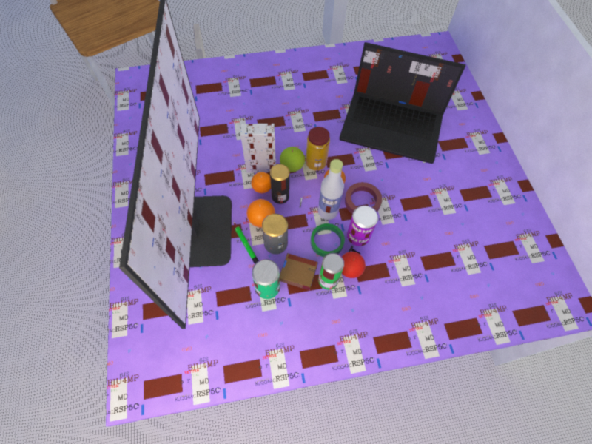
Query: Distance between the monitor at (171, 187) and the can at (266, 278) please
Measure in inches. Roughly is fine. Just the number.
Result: 12
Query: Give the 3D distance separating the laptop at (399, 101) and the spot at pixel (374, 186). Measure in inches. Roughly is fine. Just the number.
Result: 14
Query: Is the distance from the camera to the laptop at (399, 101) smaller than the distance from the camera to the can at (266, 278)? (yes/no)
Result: no
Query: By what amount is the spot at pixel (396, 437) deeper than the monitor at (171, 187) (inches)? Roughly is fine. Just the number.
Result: 26
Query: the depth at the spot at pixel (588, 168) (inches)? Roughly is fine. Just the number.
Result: 40
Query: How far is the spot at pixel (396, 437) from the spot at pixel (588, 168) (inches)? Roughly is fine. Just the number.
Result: 43
